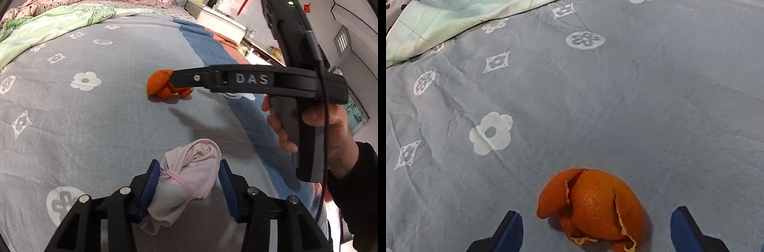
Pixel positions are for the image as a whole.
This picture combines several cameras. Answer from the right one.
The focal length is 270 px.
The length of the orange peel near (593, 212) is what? 2.5 in
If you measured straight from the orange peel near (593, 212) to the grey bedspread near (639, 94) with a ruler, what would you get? 4.6 in
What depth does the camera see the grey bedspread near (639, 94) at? 8.5 in
